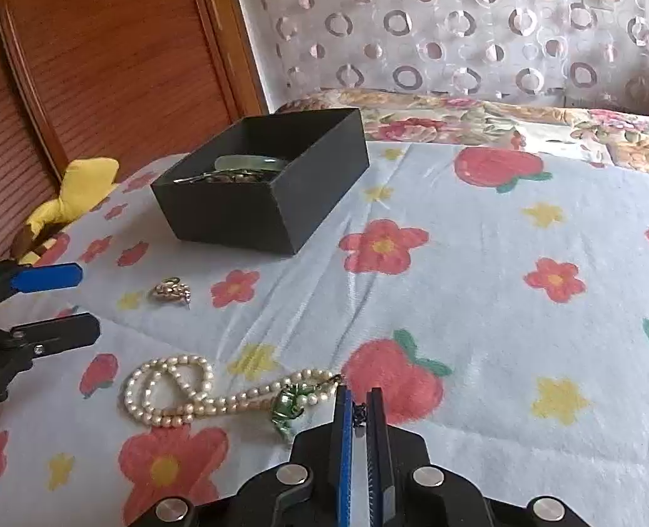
Give the depth of the white blanket seen at [518, 333] relative to the camera. Give it in inches. A rough figure will do. Answer: 7 inches
Let me know the depth of the spot at [298, 371]. Give it in inches. A rough figure will do. Answer: 7 inches
I'm wondering how far the pendant seen at [289, 405] is from the white blanket seen at [518, 333]. Give it in inches. A rough figure will do. Answer: 4 inches
Can you tell me which is farther away, the spot at [395, 132] or the pendant seen at [289, 405]? Answer: The spot at [395, 132]
Judge whether the spot at [634, 313] lies more than 5 inches away from the camera. True or false? Answer: True
From the viewpoint of this shot, is the spot at [362, 246] under 4.9 inches away? True or false? Answer: False
